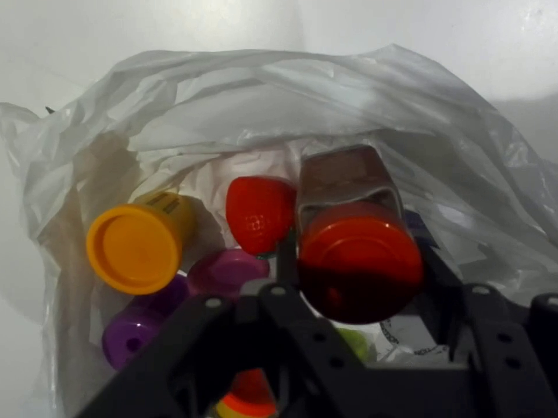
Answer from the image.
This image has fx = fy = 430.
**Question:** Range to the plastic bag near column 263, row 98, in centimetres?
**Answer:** Maybe 19.8 cm.

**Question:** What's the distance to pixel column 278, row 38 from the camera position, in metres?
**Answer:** It's about 0.235 m away.

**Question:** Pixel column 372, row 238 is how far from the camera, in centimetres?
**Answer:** That's 14.4 cm.

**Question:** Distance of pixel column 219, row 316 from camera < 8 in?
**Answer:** Yes

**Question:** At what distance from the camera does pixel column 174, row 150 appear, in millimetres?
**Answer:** Close to 228 mm.

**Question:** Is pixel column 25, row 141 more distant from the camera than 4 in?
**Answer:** Yes

